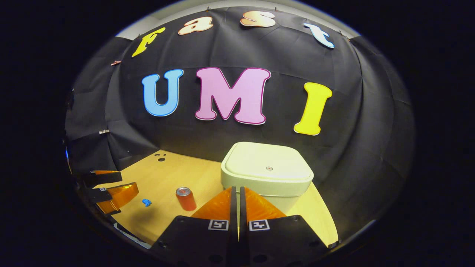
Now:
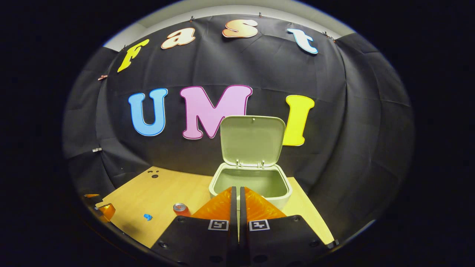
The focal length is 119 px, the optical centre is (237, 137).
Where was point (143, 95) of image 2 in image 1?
[157, 76]
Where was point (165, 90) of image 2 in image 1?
[181, 71]
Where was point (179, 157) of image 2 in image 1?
[189, 139]
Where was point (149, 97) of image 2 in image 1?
[164, 77]
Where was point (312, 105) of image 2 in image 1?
[330, 95]
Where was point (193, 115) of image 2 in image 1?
[208, 95]
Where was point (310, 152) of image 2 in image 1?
[324, 145]
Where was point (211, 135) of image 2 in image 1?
[225, 116]
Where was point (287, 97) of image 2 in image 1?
[305, 84]
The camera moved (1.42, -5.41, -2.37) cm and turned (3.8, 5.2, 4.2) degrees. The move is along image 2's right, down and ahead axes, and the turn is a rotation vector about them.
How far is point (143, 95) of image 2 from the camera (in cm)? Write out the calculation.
Match in image 1: (157, 76)
Lens distortion: too large to triangulate
Estimated depth: about 47.0 cm
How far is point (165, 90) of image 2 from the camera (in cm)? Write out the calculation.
Match in image 1: (181, 71)
Lens distortion: too large to triangulate
Estimated depth: about 49.2 cm
